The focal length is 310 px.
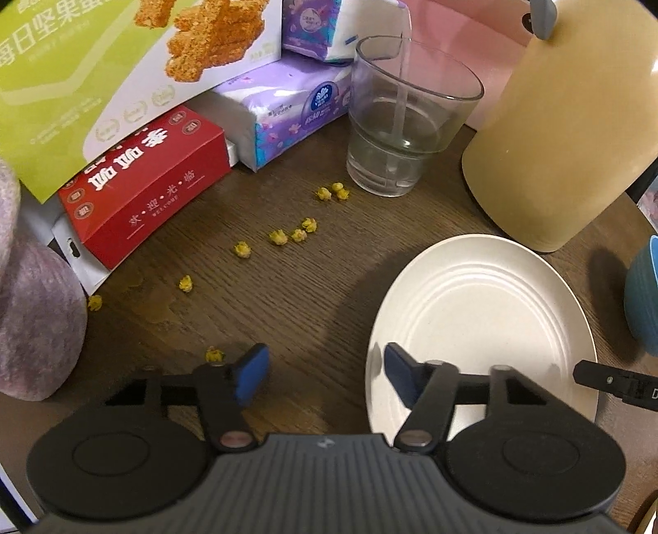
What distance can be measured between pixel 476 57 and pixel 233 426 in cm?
39.1

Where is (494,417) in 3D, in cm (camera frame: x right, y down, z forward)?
(4.0, 3.5, 6.0)

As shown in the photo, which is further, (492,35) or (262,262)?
(492,35)

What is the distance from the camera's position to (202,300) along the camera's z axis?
185 mm

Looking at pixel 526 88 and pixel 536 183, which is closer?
pixel 526 88

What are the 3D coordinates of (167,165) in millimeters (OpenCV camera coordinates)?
(-92, -63, 153)

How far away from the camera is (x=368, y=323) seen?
7.58 inches

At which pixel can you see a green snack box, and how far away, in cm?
(103, 70), 10.7 cm

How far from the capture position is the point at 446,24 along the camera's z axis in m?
0.243

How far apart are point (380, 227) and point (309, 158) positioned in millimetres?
86

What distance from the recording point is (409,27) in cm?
16.8

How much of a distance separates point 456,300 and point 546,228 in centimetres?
11.7

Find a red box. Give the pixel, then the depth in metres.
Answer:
(152,189), 0.150 metres

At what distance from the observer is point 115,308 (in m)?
0.173

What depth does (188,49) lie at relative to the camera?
141 millimetres

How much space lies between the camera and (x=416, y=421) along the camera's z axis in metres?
0.066

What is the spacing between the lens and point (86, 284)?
0.170 meters

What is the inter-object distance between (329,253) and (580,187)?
0.665 ft

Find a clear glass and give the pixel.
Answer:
[407, 119]
